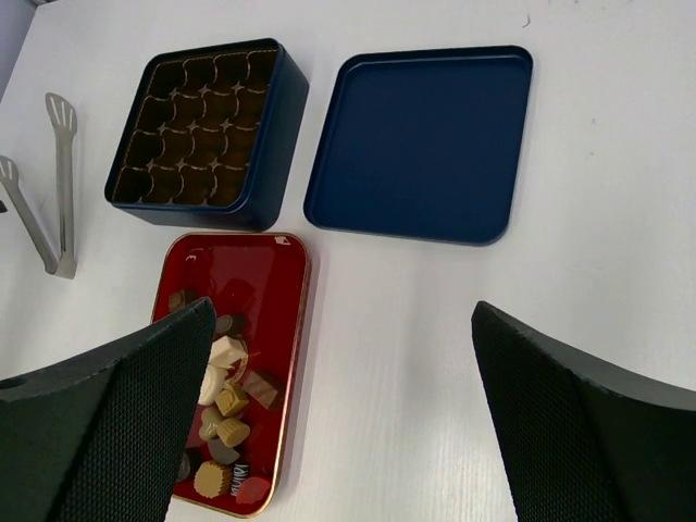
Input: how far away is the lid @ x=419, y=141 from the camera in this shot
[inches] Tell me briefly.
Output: Estimated at 15.2 inches.
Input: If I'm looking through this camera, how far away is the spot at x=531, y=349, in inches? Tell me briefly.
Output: Roughly 4.1 inches from the viewpoint.
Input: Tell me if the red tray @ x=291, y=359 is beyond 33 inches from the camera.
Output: no
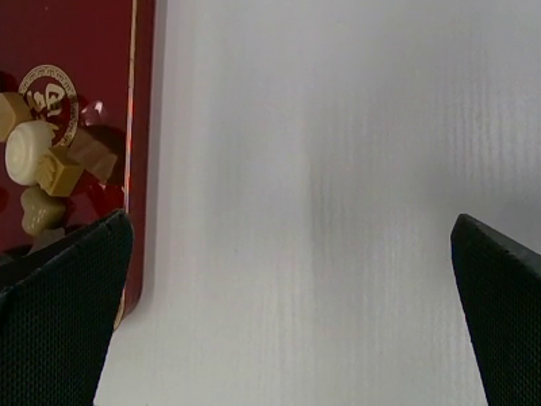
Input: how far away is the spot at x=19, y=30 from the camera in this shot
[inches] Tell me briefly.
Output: Estimated at 12.6 inches.
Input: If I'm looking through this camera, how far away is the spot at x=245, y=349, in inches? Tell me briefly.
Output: Roughly 10.4 inches from the viewpoint.
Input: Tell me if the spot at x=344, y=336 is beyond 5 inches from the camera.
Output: yes
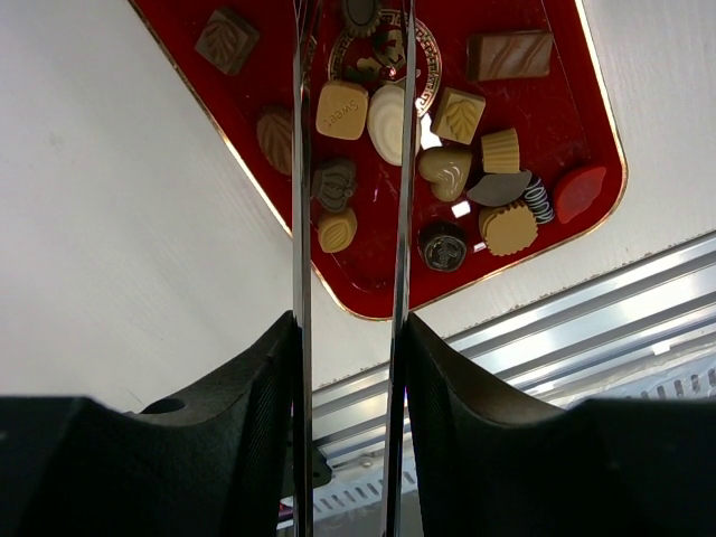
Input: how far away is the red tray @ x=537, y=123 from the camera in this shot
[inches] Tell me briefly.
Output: Estimated at 8.8 inches.
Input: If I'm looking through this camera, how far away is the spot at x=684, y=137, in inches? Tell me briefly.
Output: Roughly 9.0 inches from the viewpoint.
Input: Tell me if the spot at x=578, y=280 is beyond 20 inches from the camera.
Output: no
